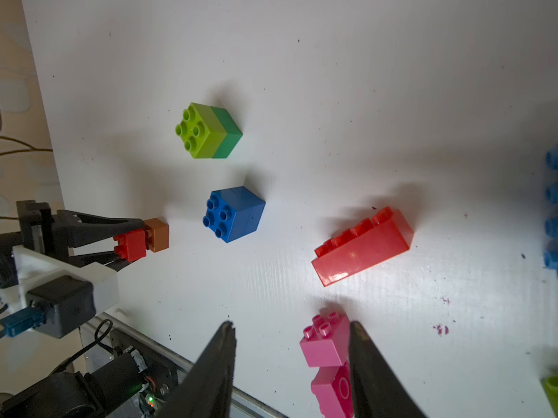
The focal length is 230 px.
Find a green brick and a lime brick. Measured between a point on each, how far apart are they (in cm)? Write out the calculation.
Green brick: pixel (221, 114), depth ~ 21.5 cm
Lime brick: pixel (201, 131), depth ~ 19.1 cm
Offset in the image plane ~ 2.4 cm
Depth offset = 21.5 - 19.1 = 2.4 cm
Total distance = sqrt(offset in the image plane**2 + depth offset**2) = sqrt(2.4**2 + 2.4**2) = 3.4 cm
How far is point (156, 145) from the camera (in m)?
0.285
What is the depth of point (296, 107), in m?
0.187
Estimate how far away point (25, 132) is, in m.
0.497
